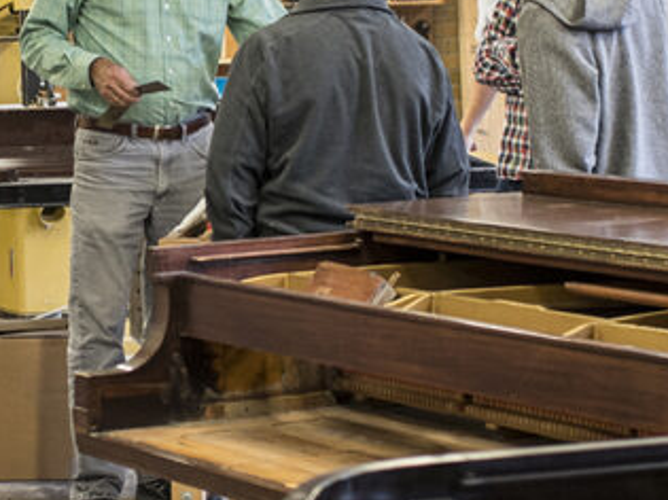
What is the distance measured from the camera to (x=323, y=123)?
165 inches

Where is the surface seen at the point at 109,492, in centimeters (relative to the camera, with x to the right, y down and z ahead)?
(-60, 66, 557)

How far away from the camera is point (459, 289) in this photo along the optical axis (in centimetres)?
347

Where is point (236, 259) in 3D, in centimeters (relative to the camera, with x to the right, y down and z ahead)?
(-16, 2, 336)

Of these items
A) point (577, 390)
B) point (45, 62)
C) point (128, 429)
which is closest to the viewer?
point (577, 390)

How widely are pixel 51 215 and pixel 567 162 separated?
418cm

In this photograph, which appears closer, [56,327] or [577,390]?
[577,390]

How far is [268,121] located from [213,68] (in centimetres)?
148

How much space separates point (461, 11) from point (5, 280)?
120 inches

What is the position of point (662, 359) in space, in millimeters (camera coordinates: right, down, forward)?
(393, 132, 2564)

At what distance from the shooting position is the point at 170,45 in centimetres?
556

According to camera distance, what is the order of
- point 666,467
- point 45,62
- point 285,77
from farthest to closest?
point 45,62 → point 285,77 → point 666,467

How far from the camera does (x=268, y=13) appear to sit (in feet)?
19.0

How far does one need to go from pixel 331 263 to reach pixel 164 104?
7.25ft

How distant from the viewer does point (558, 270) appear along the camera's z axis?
3461mm

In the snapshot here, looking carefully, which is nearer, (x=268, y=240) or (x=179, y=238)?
(x=268, y=240)

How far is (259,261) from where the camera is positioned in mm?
3407

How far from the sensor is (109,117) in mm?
5474

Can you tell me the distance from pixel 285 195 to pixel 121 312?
1.40 meters

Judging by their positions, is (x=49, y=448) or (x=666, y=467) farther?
(x=49, y=448)

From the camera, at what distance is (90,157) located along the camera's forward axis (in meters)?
5.52

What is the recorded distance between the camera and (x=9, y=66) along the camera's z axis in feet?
28.4

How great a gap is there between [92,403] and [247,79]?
46.9 inches
